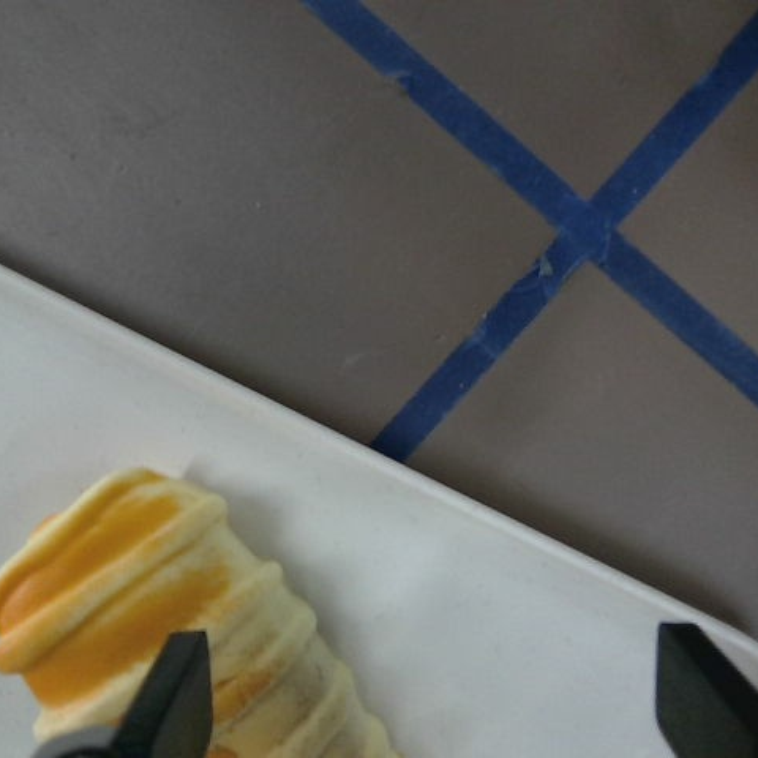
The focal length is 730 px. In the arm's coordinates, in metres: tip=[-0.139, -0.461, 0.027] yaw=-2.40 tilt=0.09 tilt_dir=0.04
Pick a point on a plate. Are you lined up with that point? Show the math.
Plate: pixel (485, 638)
Going straight down, the gripper lands at: (429, 593)
Gap right in the image ≈ 0.014 m
Gap up in the image ≈ -0.013 m
Image right, in the arm's axes = (cos(yaw), sin(yaw)) = (cos(-2.40), sin(-2.40)) = (-0.737, -0.675)
Image up, in the arm's axes = (-sin(yaw), cos(yaw)) = (0.675, -0.737)
Move = gap right * image right + gap up * image up = 0.014 * (-0.737, -0.675) + (-0.013) * (0.675, -0.737) = (-0.019, 0.000) m
Goal = tip + move = (-0.139, -0.461) + (-0.019, 0.000) = (-0.158, -0.461) m
Distance to move = sqrt((-0.019)^2 + 0.000^2) = 0.019 m
Lined up (within 0.02 m)? 0.019 < 0.02, so yes
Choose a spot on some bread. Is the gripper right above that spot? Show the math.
Bread: pixel (141, 561)
Going straight down, the gripper lands at: (429, 593)
Gap right in the image ≈ -0.064 m
Gap up in the image ≈ 0.019 m
Image right, in the arm's axes = (cos(yaw), sin(yaw)) = (cos(-2.40), sin(-2.40)) = (-0.737, -0.675)
Image up, in the arm's axes = (-sin(yaw), cos(yaw)) = (0.675, -0.737)
Move = gap right * image right + gap up * image up = -0.064 * (-0.737, -0.675) + 0.019 * (0.675, -0.737) = (0.060, 0.029) m
Goal = tip + move = (-0.139, -0.461) + (0.060, 0.029) = (-0.079, -0.432) m
Distance to move = sqrt(0.060^2 + 0.029^2) = 0.067 m
Lined up (within 0.02 m)? 0.067 >= 0.02, so no
